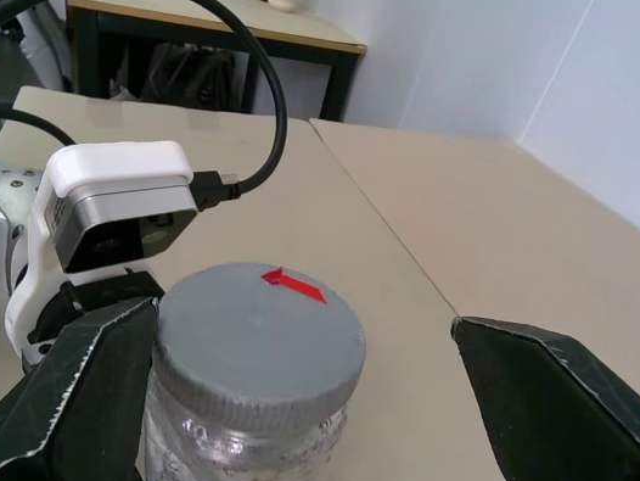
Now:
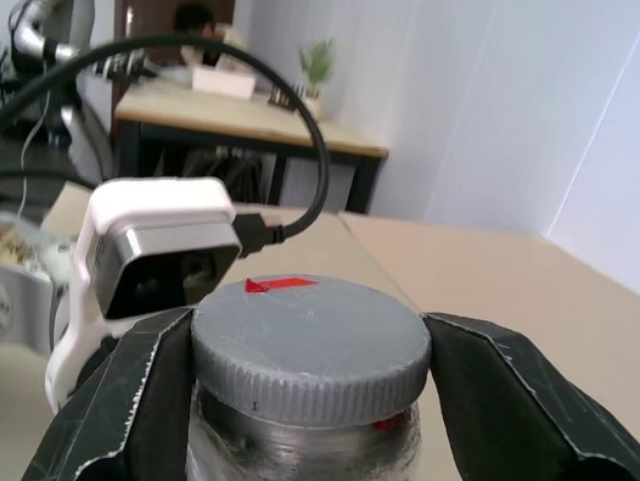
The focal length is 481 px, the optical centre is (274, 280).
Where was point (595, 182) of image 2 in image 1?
[573, 86]
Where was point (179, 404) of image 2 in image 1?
on the gripper
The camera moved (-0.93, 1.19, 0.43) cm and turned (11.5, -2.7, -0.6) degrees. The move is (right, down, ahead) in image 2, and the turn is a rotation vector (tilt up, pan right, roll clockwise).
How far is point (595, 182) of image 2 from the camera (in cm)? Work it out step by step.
In image 1: (573, 86)
Lens distortion: small
Corrected for the turn = (573, 86) rotated by (-11.5, 2.7, 0.6) degrees = (588, 190)
Shift in y = 190 - 182 = 8 px, too small to triangulate
Depth ≈ 75.3 cm
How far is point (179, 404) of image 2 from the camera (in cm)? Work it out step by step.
In image 1: it moves with the camera, so can't triangulate
Depth ≈ 8.6 cm
